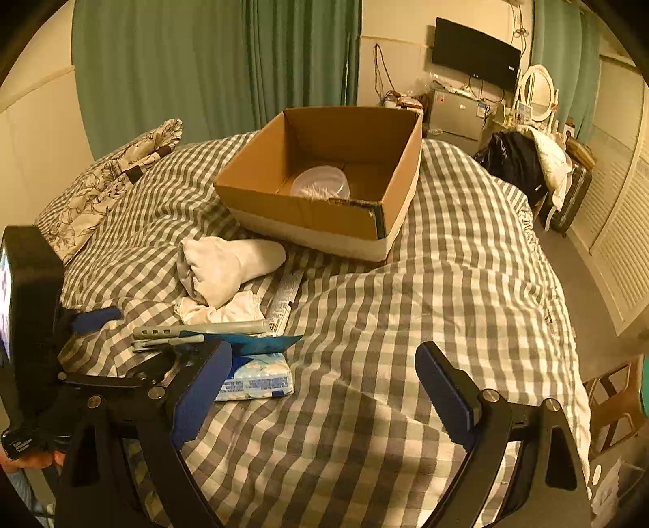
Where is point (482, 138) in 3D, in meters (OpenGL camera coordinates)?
(1.194, 1.012, -1.410)

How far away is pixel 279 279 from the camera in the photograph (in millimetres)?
295

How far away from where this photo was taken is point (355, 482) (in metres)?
0.09

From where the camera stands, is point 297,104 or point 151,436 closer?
point 151,436

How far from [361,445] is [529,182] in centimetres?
116.6

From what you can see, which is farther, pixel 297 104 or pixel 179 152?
pixel 297 104

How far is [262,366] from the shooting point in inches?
6.36

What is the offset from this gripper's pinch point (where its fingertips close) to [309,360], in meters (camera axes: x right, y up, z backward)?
(-0.013, -0.031, -0.057)

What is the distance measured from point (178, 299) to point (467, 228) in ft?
1.10

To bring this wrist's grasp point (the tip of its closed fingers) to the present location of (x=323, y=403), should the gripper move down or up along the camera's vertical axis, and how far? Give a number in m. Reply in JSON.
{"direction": "down", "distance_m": 0.043}

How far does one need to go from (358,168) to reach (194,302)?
0.31 m

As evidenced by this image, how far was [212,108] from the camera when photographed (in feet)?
4.18

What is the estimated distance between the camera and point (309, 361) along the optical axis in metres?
0.18

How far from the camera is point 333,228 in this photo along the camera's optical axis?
0.24m

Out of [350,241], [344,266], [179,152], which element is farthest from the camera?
[179,152]

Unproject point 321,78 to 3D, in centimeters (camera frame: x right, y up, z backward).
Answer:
(-2.7, 157.8, -159.2)

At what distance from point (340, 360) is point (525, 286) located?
0.677 ft

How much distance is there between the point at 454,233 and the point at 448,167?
0.380 feet

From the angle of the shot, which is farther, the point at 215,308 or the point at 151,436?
the point at 215,308

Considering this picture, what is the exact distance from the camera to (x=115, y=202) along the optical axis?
0.38 meters

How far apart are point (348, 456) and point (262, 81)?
7.664 feet

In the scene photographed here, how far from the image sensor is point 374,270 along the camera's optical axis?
11.11 inches

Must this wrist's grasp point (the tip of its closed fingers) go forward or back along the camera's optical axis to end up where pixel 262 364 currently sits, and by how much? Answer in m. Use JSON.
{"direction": "forward", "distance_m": 0.034}

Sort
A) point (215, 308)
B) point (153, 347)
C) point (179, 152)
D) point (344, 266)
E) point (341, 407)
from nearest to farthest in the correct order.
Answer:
1. point (341, 407)
2. point (153, 347)
3. point (215, 308)
4. point (344, 266)
5. point (179, 152)

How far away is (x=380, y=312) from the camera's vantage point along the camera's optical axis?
0.686 feet

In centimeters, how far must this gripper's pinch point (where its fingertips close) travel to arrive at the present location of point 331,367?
5.3

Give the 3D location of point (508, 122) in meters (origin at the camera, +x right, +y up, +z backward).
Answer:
(1.372, 1.117, -1.227)
